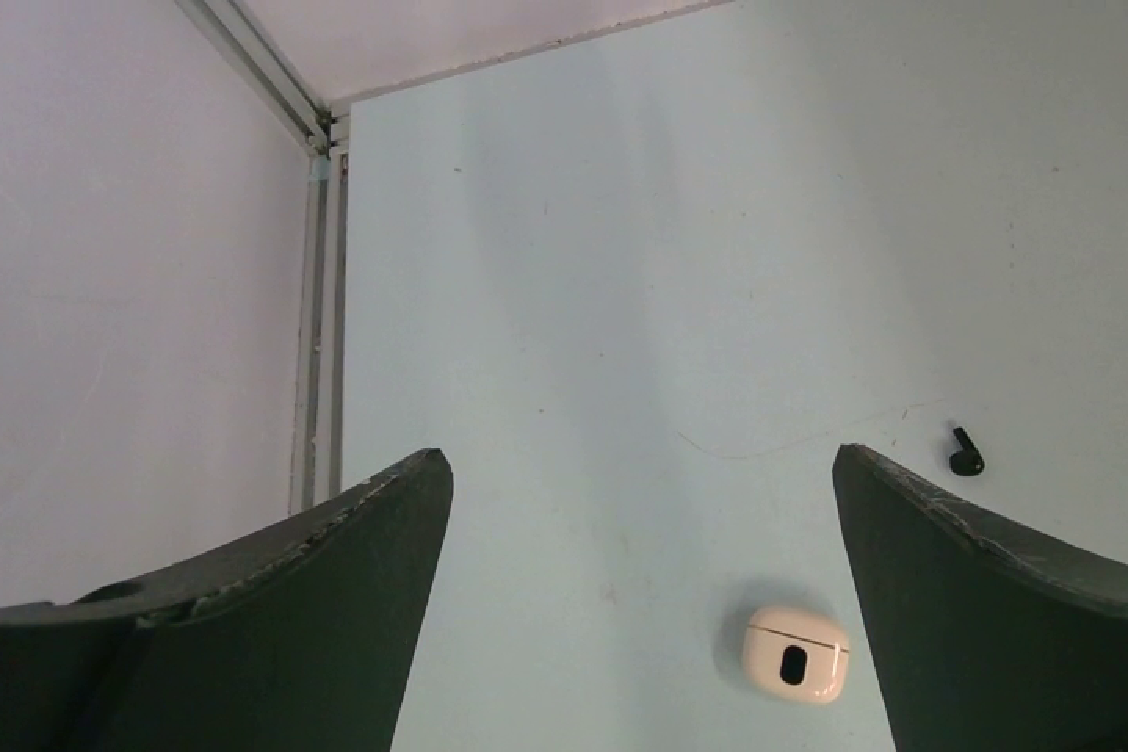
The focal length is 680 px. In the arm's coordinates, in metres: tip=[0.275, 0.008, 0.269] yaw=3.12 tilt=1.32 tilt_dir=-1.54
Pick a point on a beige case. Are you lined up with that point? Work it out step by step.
Beige case: at (782, 627)
Spot straight below the gripper: (728, 603)
Gap right in the image ≈ 0.028 m
Gap up in the image ≈ -0.014 m
Image right, in the arm's axes = (cos(yaw), sin(yaw)) = (cos(3.12), sin(3.12)) = (-1.000, 0.022)
Image up, in the arm's axes = (-sin(yaw), cos(yaw)) = (-0.022, -1.000)
Move = gap right × image right + gap up × image up = 0.028 × (-1.000, 0.022) + (-0.014) × (-0.022, -1.000) = (-0.028, 0.015) m
Goal = tip + move = (0.275, 0.008) + (-0.028, 0.015) = (0.247, 0.023) m
Distance to move = √((-0.028)² + 0.015²) = 0.032 m
Lined up (within 0.02 m)? 0.032 ≥ 0.02, so no
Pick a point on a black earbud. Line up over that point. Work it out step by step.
Black earbud: at (967, 461)
Spot straight below the gripper: (728, 603)
Gap right in the image ≈ 0.140 m
Gap up in the image ≈ 0.074 m
Image right, in the arm's axes = (cos(yaw), sin(yaw)) = (cos(3.12), sin(3.12)) = (-1.000, 0.022)
Image up, in the arm's axes = (-sin(yaw), cos(yaw)) = (-0.022, -1.000)
Move = gap right × image right + gap up × image up = 0.140 × (-1.000, 0.022) + 0.074 × (-0.022, -1.000) = (-0.142, -0.071) m
Goal = tip + move = (0.275, 0.008) + (-0.142, -0.071) = (0.133, -0.063) m
Distance to move = √((-0.142)² + (-0.071)²) = 0.159 m
Lined up before moving (within 0.02 m)? 0.159 ≥ 0.02, so no
